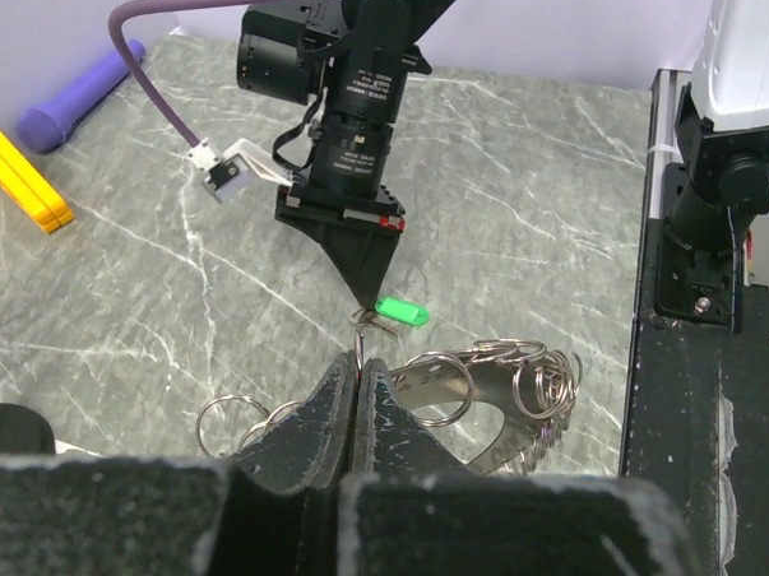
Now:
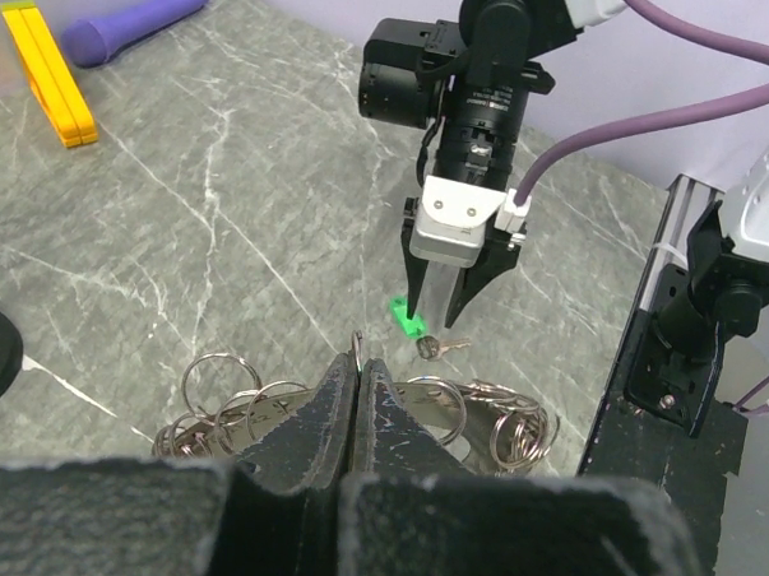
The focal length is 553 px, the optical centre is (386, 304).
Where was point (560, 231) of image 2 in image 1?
[547, 165]
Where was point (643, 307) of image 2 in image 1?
[653, 216]
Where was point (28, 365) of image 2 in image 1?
[61, 448]
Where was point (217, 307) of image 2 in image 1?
[224, 342]
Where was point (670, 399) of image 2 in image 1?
[705, 301]
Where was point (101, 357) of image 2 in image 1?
[126, 422]
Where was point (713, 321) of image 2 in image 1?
[724, 207]
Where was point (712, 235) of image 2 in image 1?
[692, 120]
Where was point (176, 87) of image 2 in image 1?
[135, 144]
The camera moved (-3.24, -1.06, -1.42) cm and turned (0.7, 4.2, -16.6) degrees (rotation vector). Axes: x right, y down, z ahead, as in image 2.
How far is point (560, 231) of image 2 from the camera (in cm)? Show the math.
Match in image 1: (547, 165)
Lens distortion: small
Without the rotation = (547, 165) rotated by (-0.7, -4.2, 16.6) degrees = (535, 220)
Shift in x = 535 - 560 = -25 px
Pixels from centre = 535 - 386 = 149 px
Depth = (focal length × move right - pixels from centre × move ahead) / shift = (553 × (-3.24) - 149 × (-1.42)) / (-25) = (-1791.72 - (-211.58)) / (-25) = -1580.14 / (-25) = 63.2 cm
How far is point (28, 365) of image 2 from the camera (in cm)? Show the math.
Match in image 1: (61, 448)
Lens distortion: small
Without the rotation = (61, 448) rotated by (-0.7, -4.2, 16.6) degrees = (-27, 352)
Shift in x = -27 - 28 = -55 px
Pixels from centre = -27 - 386 = -413 px
Depth = (focal length × move right - pixels from centre × move ahead) / shift = (553 × (-3.24) - (-413) × (-1.42)) / (-55) = (-1791.72 - 586.46) / (-55) = -2378.18 / (-55) = 43.2 cm
